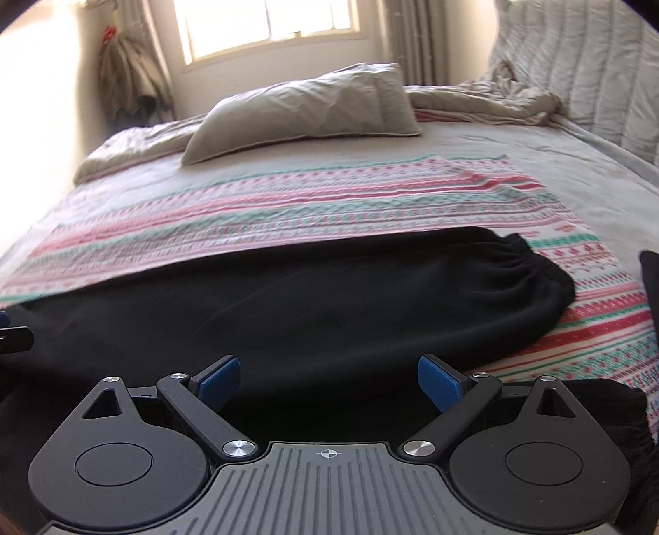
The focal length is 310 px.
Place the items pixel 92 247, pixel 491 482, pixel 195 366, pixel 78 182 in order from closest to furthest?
pixel 491 482
pixel 195 366
pixel 92 247
pixel 78 182

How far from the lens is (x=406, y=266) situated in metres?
0.294

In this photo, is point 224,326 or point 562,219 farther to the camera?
point 562,219

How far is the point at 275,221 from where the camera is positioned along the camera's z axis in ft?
1.340

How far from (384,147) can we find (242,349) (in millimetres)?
553

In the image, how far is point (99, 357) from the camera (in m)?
0.207

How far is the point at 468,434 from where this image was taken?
0.213 feet

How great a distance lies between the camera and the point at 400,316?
244 millimetres

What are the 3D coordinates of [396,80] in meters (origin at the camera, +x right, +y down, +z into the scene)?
(0.183, -0.580, 0.725)

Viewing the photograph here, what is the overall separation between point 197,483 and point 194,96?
8.395 ft

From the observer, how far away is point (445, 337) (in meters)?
0.211

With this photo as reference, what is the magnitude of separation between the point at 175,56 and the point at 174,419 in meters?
2.644

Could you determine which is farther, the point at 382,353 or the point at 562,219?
the point at 562,219

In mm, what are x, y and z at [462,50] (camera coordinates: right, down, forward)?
(893, -1598, 1512)

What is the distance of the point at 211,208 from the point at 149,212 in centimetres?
16.3

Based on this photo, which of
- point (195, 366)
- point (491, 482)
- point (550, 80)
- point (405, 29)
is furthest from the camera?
point (405, 29)

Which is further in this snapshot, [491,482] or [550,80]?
[550,80]

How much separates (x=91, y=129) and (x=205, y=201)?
6.566 ft

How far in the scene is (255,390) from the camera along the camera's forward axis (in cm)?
17.6

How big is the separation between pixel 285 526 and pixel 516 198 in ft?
1.592

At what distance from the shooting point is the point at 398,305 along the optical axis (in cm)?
25.3

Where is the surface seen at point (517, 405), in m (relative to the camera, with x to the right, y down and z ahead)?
(0.055, 0.036, 0.074)

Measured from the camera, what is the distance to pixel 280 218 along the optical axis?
16.26 inches
